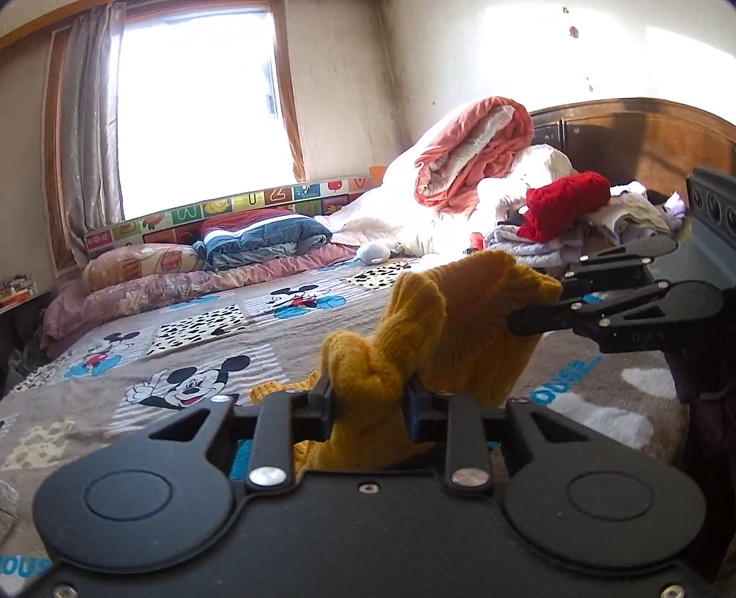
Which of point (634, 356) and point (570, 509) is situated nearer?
point (570, 509)

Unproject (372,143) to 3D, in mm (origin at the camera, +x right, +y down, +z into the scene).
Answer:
(16, -990, 2058)

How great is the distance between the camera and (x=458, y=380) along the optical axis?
0.163m

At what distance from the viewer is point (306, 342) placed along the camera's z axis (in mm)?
606

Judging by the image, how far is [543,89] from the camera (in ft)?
3.807

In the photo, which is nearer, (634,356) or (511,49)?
(634,356)

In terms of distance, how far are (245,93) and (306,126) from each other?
439 millimetres

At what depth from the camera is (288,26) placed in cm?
163.9

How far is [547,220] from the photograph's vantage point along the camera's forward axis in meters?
0.632

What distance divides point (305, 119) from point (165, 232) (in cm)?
103.6

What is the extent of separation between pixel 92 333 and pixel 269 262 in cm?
78.9

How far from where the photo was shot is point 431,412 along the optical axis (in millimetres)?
99

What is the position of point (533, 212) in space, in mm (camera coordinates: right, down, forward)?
(343, -177, 645)

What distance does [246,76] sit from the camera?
5.431 feet

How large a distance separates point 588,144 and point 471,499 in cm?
142.0

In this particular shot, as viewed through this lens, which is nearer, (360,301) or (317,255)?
(360,301)

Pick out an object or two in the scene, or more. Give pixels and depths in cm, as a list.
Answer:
- orange quilt (469, 147): 108.0 cm
- yellow knit sweater (460, 331): 16.3 cm
- cartoon-mouse cover (193, 368): 54.8 cm
- red knit (566, 203): 60.9 cm

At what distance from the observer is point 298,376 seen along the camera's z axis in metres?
0.483
